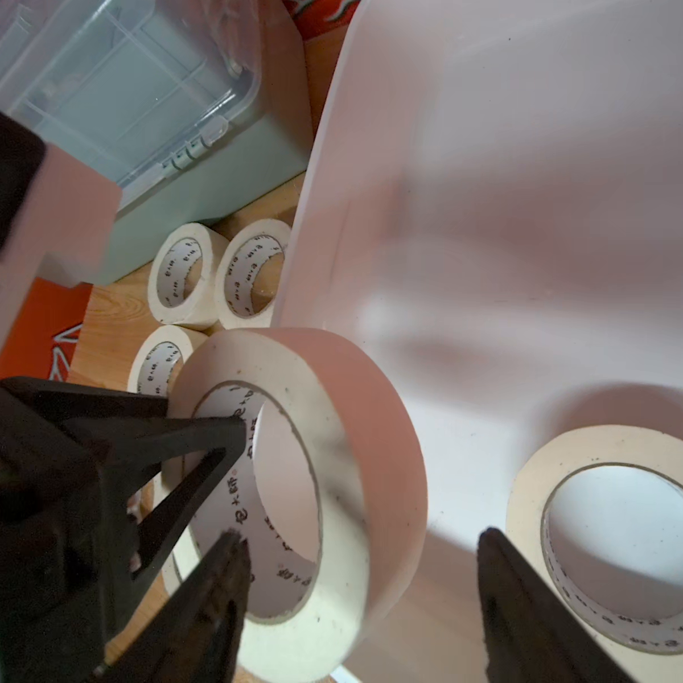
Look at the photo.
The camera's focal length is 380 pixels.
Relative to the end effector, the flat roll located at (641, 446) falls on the right.
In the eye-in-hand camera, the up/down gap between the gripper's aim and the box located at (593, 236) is 2.6 centimetres up.
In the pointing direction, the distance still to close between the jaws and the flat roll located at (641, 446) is 9.3 centimetres.
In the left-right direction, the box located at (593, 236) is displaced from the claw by 16.0 centimetres to the right.
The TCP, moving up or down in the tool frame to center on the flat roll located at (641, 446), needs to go 5.0 centimetres down.
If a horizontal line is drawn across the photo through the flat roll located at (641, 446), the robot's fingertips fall below it.
